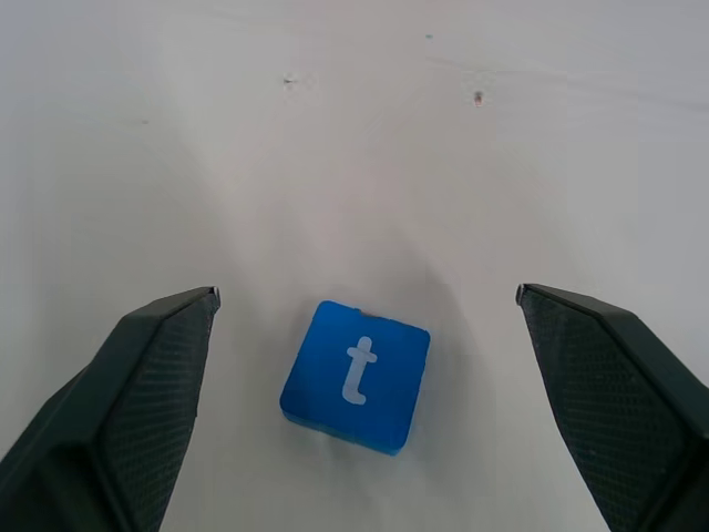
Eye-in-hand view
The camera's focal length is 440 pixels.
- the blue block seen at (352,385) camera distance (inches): 4.0
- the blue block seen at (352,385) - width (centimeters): 3.0
